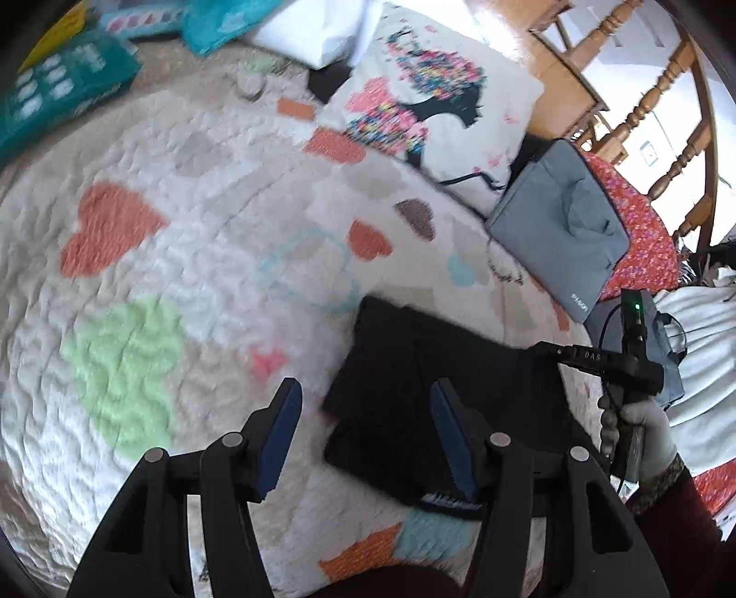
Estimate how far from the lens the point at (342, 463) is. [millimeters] about 159mm
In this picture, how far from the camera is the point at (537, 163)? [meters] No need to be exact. about 0.43m
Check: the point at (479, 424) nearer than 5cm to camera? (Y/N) N
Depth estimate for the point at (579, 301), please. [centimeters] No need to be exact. about 55cm
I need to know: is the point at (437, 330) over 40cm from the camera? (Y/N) N
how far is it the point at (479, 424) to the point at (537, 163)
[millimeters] about 557mm
